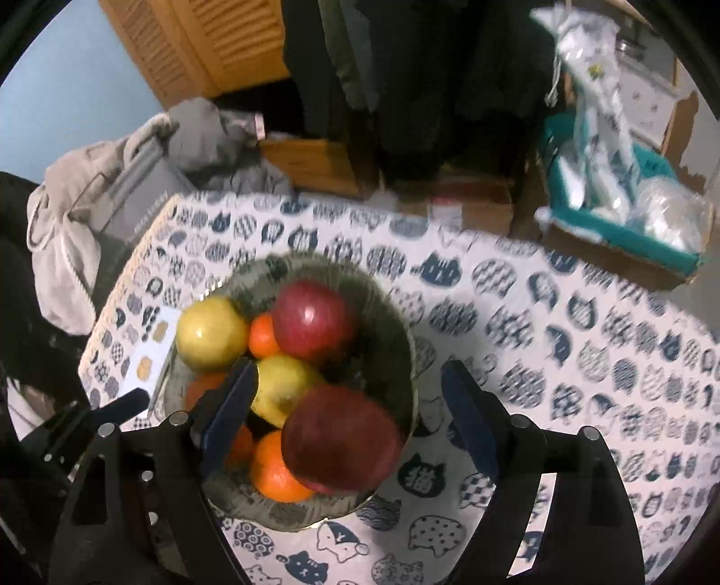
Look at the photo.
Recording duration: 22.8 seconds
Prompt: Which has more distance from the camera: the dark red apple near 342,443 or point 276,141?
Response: point 276,141

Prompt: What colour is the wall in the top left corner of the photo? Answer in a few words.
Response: Light blue

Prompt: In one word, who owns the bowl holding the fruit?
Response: Unknown

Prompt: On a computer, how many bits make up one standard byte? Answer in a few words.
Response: Eight bits

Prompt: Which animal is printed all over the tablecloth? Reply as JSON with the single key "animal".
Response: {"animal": "cat"}

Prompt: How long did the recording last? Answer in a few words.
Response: 22.8 seconds

